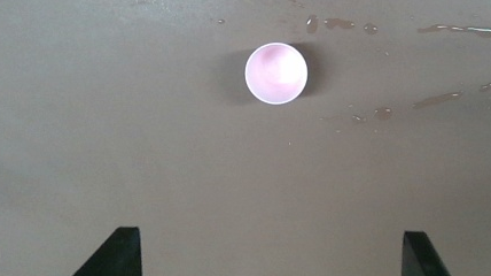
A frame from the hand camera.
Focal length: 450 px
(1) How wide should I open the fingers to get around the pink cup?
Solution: 8.1 centimeters.
